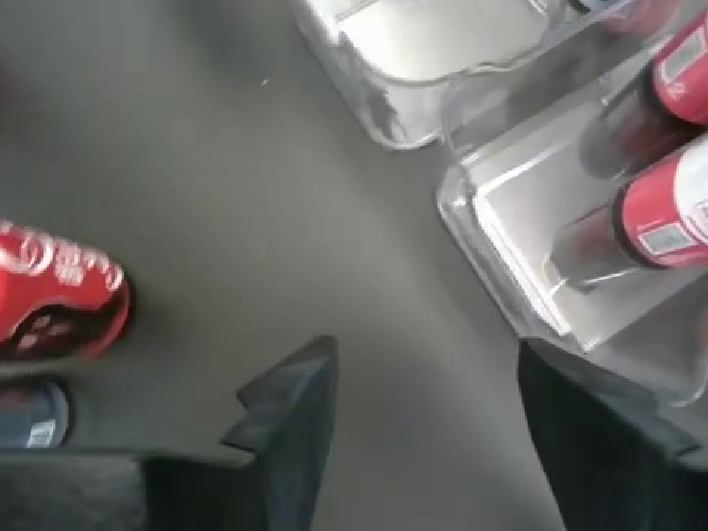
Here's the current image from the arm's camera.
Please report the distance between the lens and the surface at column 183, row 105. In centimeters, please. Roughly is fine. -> 33 cm
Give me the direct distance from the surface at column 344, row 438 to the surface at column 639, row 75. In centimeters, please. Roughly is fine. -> 32 cm
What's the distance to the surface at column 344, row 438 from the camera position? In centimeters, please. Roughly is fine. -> 29 cm
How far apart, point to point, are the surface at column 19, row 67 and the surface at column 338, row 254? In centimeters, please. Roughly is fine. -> 25 cm
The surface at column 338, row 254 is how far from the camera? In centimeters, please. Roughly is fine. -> 31 cm
